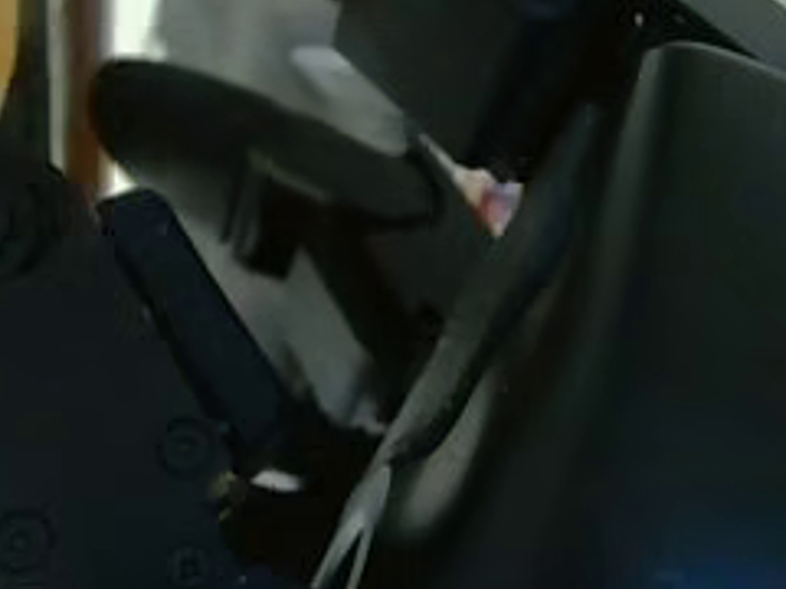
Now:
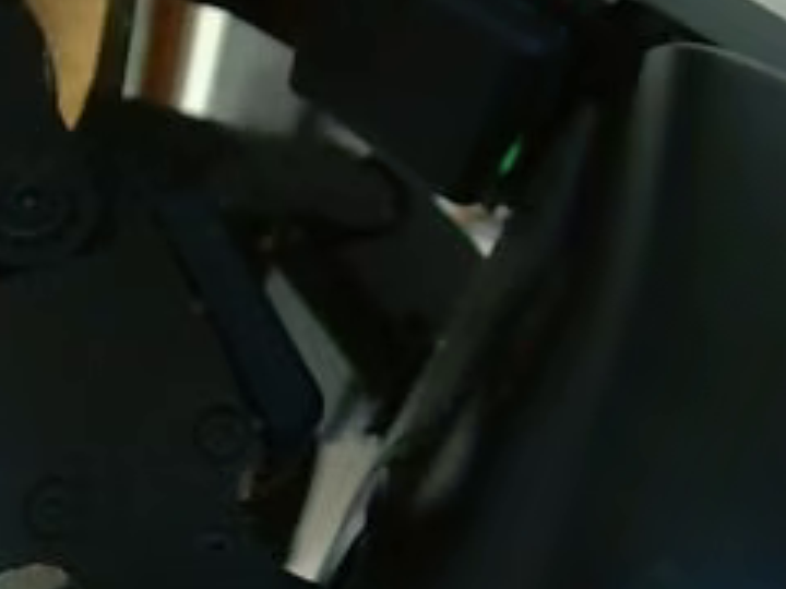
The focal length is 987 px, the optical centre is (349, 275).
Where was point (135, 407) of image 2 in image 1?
moved
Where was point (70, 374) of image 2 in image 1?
moved
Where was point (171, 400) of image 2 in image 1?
moved
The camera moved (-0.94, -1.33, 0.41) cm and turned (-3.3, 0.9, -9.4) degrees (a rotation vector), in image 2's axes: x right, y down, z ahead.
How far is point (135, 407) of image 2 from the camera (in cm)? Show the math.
Match in image 1: it moved, so can't triangulate
Depth ≈ 7.5 cm
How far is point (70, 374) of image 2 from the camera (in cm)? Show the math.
Match in image 1: it moved, so can't triangulate
Depth ≈ 7.6 cm
